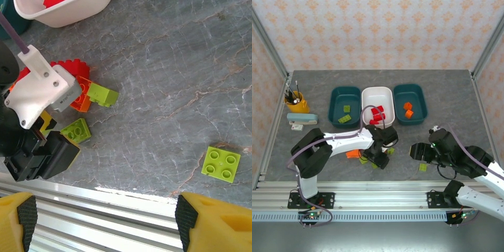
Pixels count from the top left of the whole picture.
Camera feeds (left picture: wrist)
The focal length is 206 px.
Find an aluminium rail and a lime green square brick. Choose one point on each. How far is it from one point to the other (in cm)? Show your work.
Aluminium rail: pixel (134, 202), depth: about 28.5 cm
Lime green square brick: pixel (221, 163), depth: about 21.8 cm
Offset across the image: about 10.6 cm
Depth offset = 28.5 - 21.8 = 6.7 cm
Distance = sqrt(offset across the image^2 + depth offset^2) = sqrt(10.6^2 + 6.7^2) = 12.5 cm
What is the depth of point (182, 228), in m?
0.086
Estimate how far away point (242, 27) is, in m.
0.229
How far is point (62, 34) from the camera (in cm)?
35.5
